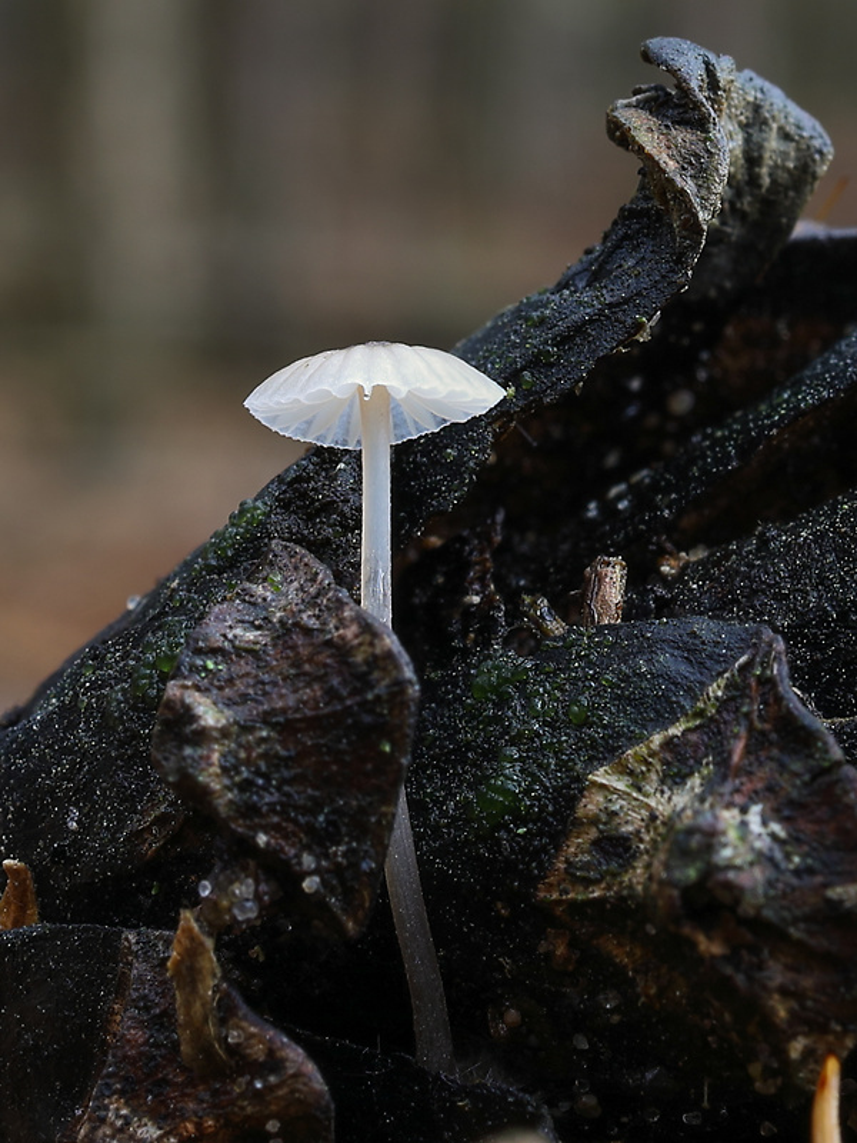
the tiny mushroom at (382, 422) major axis length (cm) = 2.0
the mushroom stem at (400, 837) actual length (cm) = 1.8
the mushroom stem at (400, 837) ↔ the mushroom cap at (353, 379) distance (cm) = 1.2
